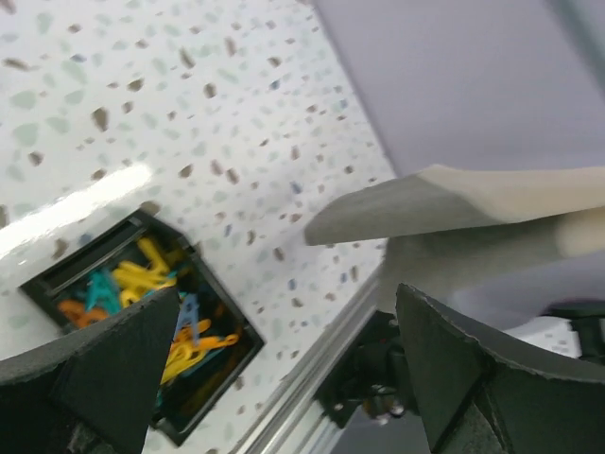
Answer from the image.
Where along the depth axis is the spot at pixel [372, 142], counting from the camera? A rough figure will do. ~67 centimeters
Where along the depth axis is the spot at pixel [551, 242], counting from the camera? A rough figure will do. ~24 centimeters
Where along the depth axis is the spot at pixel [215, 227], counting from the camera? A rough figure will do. ~44 centimeters
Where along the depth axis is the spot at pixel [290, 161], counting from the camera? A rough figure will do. ~54 centimeters
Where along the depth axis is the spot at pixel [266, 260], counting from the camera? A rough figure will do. ~48 centimeters
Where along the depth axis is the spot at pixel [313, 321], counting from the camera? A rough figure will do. ~52 centimeters
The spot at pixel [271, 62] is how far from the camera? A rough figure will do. ~54 centimeters
